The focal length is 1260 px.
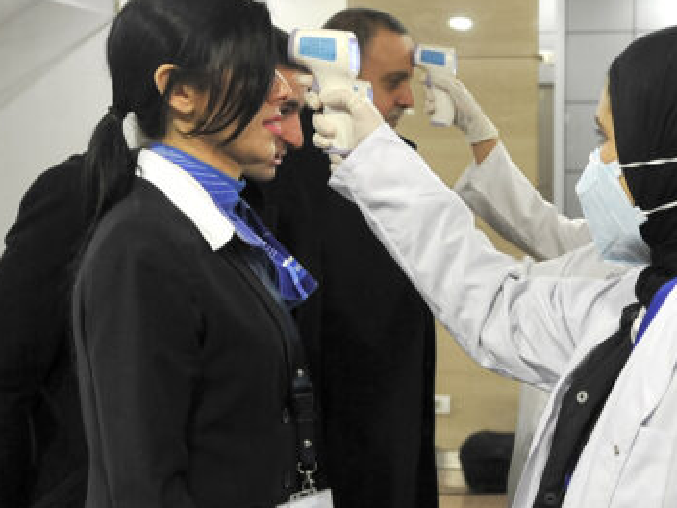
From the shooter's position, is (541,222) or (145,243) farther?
(541,222)

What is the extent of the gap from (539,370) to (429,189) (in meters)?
0.27

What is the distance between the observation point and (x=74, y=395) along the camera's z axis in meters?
1.79

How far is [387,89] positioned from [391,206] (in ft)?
2.53

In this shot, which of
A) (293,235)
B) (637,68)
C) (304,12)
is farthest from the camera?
(304,12)

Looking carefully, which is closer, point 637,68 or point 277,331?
point 637,68

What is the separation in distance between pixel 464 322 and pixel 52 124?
32.3 feet

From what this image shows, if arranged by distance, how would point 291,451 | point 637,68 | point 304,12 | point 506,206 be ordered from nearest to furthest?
1. point 637,68
2. point 291,451
3. point 506,206
4. point 304,12

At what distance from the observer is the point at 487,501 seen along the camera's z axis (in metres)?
5.62

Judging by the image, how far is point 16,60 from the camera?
35.8ft

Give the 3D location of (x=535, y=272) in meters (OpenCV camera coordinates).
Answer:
(0.31, 0.03, 1.96)

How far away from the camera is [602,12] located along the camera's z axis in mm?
10719

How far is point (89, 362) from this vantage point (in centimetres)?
145

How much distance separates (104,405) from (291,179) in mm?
671

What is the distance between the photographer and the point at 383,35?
2286 millimetres

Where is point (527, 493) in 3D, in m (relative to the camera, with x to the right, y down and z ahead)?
(0.20, 0.26, 1.35)

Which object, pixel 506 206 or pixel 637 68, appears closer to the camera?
pixel 637 68

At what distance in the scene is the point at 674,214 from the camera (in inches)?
48.7

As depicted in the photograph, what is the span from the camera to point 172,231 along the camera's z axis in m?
1.46

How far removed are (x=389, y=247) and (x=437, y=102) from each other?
2.42 feet

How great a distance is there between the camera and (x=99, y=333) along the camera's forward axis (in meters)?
1.42

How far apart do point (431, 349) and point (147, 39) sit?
80 centimetres

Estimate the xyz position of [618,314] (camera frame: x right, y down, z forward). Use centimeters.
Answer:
(33, 7, 146)
